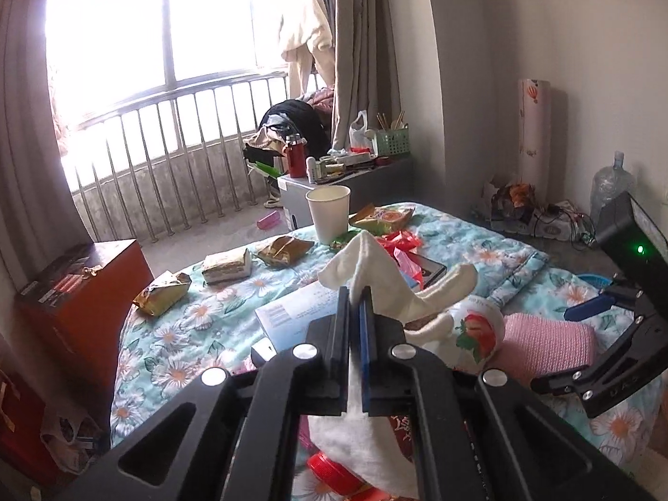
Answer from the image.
Relative to the paper cup, does the red cap located at (325, 469) belong to the background or the foreground of the shot? Answer: the foreground
If this photo were converted to a disparity image with closer points shown lighter, which would be darker, the paper cup or the red cap located at (325, 469)? Answer: the paper cup
If the robot must leave behind whichever item appears nearer the top of the photo, which of the red cap located at (325, 469) or the paper cup does it take? Answer: the red cap
Viewed in portrait after a clockwise quarter-turn, does the floral blue cloth located at (212, 325) lie toward the top or bottom? Answer: top
